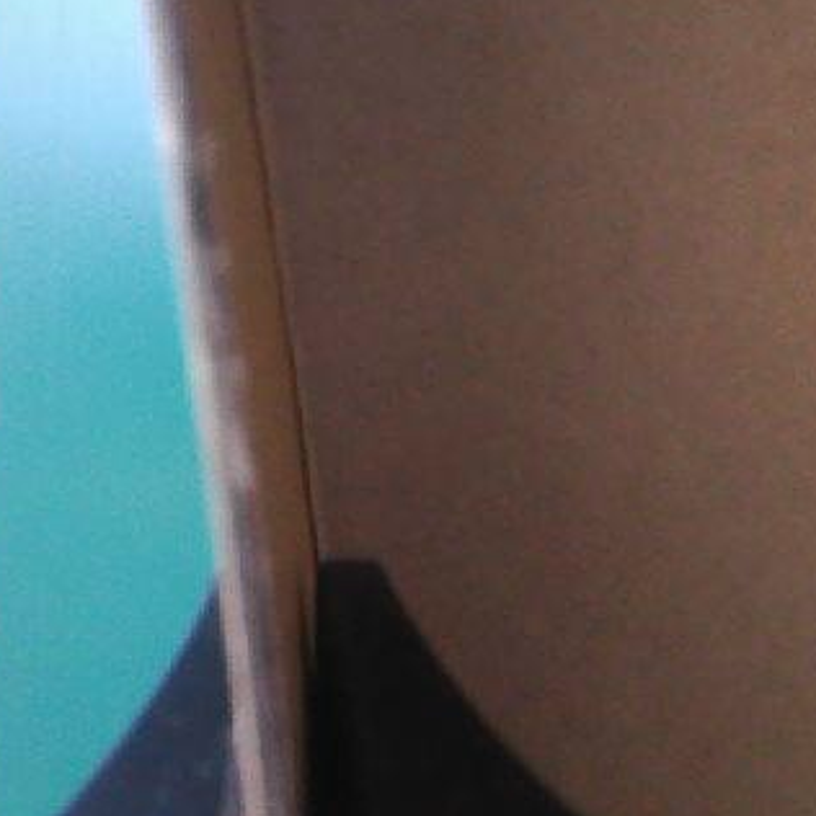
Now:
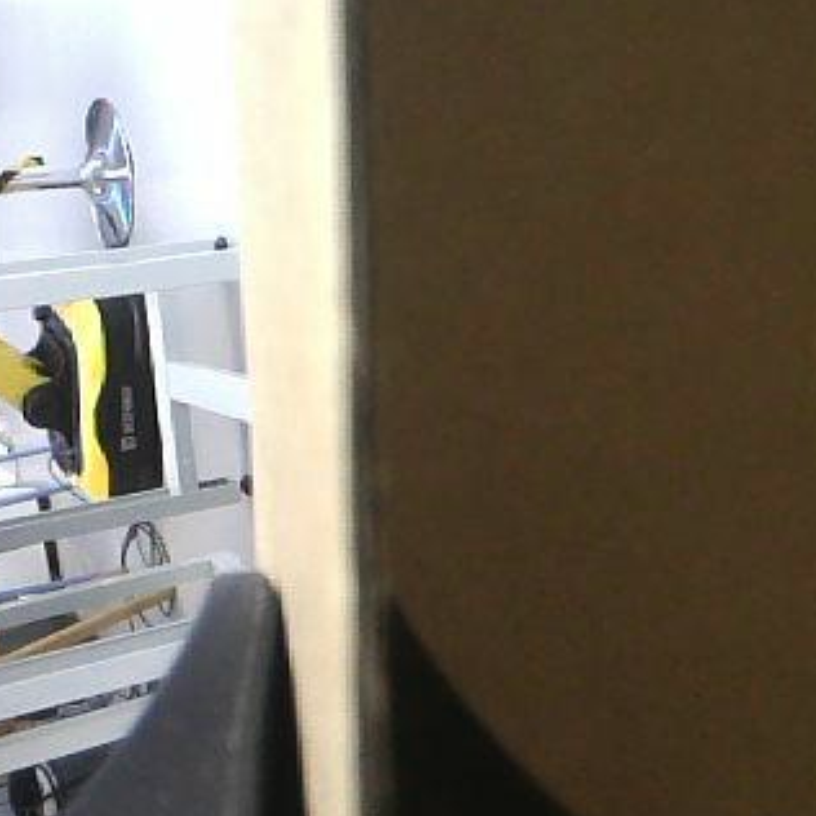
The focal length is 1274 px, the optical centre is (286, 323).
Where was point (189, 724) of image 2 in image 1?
on the gripper
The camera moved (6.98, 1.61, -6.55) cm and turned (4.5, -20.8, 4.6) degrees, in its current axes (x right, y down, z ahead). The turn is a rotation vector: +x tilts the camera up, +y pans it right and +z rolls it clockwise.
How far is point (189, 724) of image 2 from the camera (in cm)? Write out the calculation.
In image 1: it moves with the camera, so can't triangulate
Depth: about 8.8 cm
